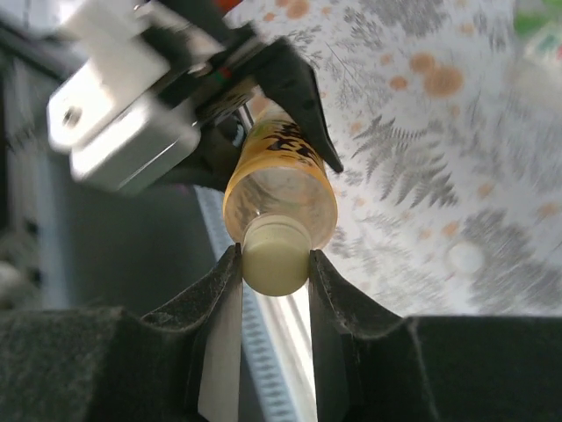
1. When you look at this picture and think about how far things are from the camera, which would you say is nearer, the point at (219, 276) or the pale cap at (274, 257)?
The point at (219, 276).
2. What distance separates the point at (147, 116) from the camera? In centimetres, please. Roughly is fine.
11 centimetres.
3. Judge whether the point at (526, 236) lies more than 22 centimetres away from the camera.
Yes.
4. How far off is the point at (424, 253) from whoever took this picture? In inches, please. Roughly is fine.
16 inches.
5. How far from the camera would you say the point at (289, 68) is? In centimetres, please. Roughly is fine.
16 centimetres.
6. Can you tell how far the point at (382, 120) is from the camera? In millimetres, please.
466 millimetres.
